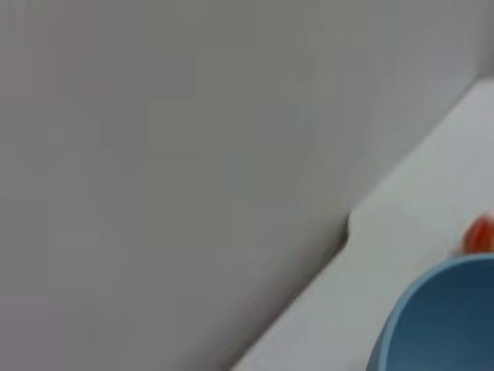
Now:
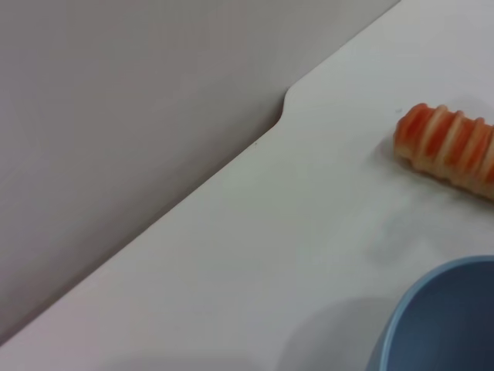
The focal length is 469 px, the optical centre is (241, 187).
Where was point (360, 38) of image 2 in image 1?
[407, 158]
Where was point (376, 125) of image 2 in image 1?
[442, 238]
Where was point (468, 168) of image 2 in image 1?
out of view
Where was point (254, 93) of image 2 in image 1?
[321, 223]
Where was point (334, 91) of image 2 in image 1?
[394, 210]
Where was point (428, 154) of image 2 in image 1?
out of view
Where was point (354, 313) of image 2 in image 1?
out of view
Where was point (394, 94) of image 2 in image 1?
[453, 206]
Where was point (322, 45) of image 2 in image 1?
[374, 171]
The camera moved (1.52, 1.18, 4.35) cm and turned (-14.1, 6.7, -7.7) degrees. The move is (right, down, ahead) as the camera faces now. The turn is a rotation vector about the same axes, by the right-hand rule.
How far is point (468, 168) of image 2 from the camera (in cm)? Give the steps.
Match in image 1: out of view, so can't triangulate
Depth: about 34.8 cm
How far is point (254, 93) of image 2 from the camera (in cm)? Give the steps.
Match in image 1: (321, 223)
Lens distortion: small
With the camera's turn undone = (321, 223) rotated by (14.1, -6.7, 7.7) degrees = (268, 114)
Parallax in y = 114 - 93 = 21 px
Pixels from centre = 114 - 187 = -73 px
Depth = (focal length * move down - pixels from centre * move ahead) / parallax = (469 * 1.18 - (-73) * 4.35) / 21 = (553.42 - (-317.55)) / 21 = 870.97 / 21 = 41.5 cm
